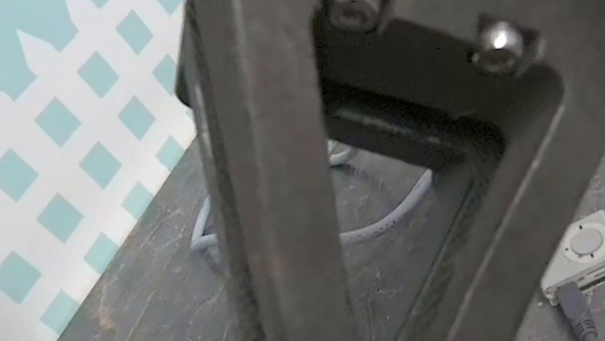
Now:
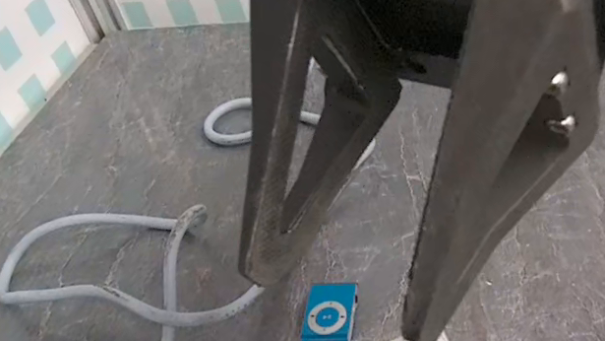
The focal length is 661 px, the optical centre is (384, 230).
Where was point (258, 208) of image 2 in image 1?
moved
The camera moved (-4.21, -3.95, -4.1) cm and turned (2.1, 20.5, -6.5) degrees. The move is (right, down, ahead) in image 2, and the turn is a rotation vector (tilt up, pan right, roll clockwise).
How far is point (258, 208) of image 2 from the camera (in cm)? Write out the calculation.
Match in image 1: it moved, so can't triangulate
Estimated depth ≈ 16.4 cm
